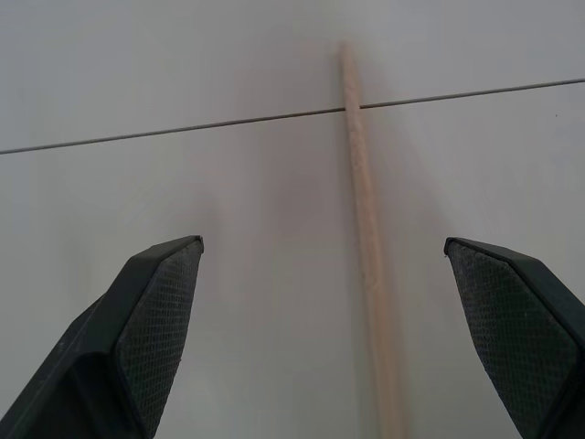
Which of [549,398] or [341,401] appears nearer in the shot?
[549,398]

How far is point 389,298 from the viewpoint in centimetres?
12.5

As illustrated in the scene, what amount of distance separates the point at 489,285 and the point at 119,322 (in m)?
0.076

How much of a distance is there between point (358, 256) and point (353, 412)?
51 mm

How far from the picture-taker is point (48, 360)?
5.7 centimetres

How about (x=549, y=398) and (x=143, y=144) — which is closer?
(x=549, y=398)

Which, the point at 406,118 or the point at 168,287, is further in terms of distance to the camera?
the point at 406,118

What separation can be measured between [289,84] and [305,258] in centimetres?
7.1

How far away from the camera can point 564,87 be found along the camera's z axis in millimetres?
151

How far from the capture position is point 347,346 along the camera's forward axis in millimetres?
121

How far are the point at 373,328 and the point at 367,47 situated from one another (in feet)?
0.370

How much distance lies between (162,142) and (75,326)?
0.092 m

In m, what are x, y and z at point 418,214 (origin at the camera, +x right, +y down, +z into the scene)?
(0.046, -0.003, 0.133)

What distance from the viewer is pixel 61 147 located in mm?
136

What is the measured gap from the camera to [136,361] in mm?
62

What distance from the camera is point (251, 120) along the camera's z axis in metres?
0.142

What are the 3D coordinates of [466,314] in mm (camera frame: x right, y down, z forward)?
(45, 24, 93)

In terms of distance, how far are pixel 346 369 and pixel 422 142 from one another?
3.52 inches

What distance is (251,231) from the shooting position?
0.424 ft

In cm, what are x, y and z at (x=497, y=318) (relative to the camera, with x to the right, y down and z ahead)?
(4.4, 2.1, 7.7)

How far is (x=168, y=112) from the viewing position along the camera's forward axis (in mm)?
141
